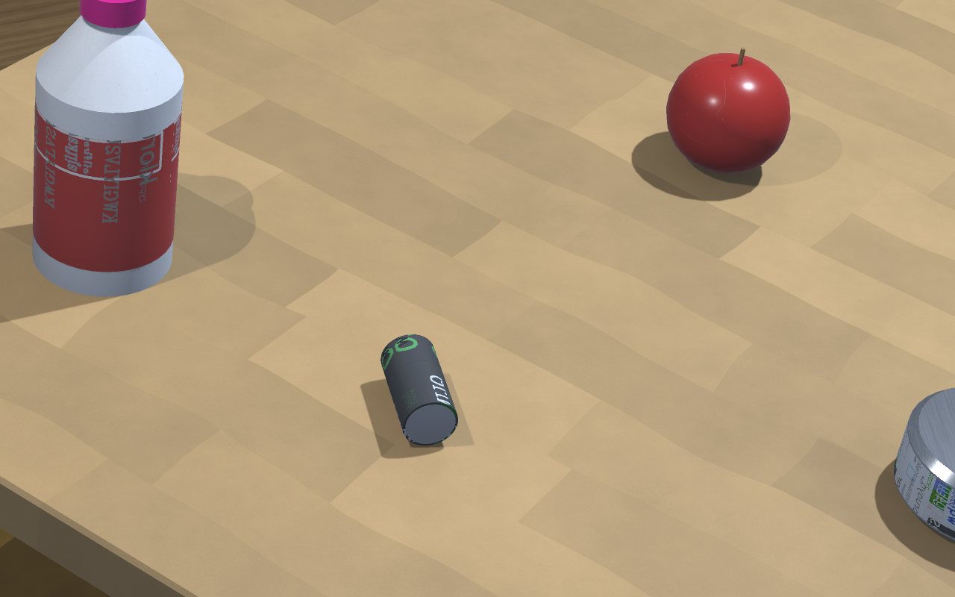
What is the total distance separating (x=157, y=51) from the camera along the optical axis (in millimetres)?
1032

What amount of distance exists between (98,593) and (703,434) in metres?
1.29

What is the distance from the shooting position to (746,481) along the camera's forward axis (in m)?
1.03

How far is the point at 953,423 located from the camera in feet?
3.39

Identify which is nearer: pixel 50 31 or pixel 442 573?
pixel 442 573

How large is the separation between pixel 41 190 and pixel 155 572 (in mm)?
218

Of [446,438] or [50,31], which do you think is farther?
[50,31]

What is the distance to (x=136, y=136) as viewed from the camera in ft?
3.38

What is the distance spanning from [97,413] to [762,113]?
407 mm

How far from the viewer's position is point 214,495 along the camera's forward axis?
0.98m

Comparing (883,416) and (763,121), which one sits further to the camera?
(763,121)

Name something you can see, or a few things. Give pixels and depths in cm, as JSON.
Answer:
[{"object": "battery", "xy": [418, 389], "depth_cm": 101.6}]

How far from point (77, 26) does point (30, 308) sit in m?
0.14

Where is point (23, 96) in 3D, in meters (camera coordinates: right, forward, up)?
(-0.245, 1.210, 0.109)

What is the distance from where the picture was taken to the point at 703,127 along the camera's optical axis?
1206 millimetres

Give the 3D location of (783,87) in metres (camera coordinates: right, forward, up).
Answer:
(0.167, 1.223, 0.115)

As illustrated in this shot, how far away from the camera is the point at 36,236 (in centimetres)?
108.1

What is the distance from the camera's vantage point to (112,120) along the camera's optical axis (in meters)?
1.02
